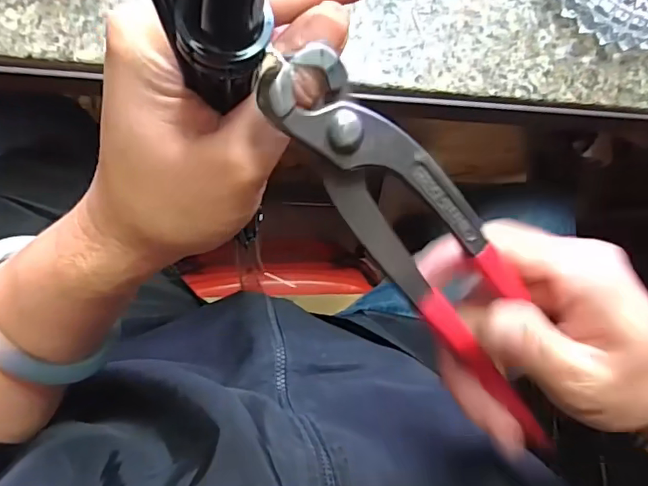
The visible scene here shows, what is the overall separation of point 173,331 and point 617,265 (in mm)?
316

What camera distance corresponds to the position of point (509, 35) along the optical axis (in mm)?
347

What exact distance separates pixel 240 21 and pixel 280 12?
0.100 feet

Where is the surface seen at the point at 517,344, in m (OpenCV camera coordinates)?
(0.066, 0.035, 0.179)

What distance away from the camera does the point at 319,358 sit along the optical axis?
38.5 cm

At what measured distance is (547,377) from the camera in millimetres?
187

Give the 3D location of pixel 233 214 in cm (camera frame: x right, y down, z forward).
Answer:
(-2.9, -0.9, 16.9)

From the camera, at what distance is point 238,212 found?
0.556ft

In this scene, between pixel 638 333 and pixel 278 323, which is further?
pixel 278 323

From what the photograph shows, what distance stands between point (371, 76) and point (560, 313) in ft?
0.644

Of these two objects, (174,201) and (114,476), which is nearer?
(174,201)

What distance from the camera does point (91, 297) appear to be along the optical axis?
195mm

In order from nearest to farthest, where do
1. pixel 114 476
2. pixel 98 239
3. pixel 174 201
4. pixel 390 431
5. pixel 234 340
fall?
pixel 174 201 < pixel 98 239 < pixel 114 476 < pixel 390 431 < pixel 234 340

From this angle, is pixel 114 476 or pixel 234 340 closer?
pixel 114 476

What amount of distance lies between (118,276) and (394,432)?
0.659 feet

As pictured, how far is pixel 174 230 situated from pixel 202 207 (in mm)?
14

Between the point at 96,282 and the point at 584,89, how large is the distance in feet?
1.077

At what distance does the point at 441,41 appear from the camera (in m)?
0.340

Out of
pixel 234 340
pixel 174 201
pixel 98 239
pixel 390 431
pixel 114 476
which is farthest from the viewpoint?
pixel 234 340

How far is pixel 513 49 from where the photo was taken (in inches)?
13.68

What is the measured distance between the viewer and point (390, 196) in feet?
3.162

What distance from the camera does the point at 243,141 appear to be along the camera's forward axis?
0.505 ft

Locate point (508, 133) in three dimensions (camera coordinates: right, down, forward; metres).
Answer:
(0.334, -0.198, 0.949)
